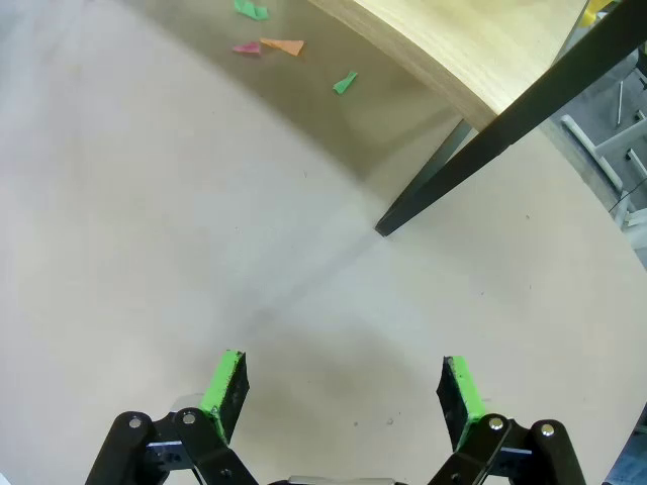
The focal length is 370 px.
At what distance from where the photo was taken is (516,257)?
242mm

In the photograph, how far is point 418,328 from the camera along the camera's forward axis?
23.6 centimetres

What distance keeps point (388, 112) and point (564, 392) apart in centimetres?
25.6

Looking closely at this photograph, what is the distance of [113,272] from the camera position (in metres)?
0.25

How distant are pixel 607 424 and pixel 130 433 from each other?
13.33 inches

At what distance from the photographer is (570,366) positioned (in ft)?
0.74

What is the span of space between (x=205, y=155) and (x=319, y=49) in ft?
0.43

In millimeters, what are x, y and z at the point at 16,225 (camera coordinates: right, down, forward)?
(-269, -24, 258)

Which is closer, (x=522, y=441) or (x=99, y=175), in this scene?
(x=522, y=441)

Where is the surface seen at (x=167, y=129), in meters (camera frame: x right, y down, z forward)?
(-0.115, -0.096, 0.265)

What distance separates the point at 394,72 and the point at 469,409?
0.26m

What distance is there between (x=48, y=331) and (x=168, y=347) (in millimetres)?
115

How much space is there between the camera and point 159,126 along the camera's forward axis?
0.27 metres

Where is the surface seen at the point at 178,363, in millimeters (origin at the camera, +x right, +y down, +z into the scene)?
(-93, 77, 236)

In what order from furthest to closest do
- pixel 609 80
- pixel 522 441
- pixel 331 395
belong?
pixel 609 80 > pixel 331 395 > pixel 522 441

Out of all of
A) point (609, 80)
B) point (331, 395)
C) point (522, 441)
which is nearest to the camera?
point (522, 441)

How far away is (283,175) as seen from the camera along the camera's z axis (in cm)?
25.6

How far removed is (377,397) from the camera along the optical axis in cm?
22.9

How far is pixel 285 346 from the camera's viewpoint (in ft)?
0.78

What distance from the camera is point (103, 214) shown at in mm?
255

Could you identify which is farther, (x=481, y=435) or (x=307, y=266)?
(x=307, y=266)

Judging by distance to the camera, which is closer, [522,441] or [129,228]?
[522,441]
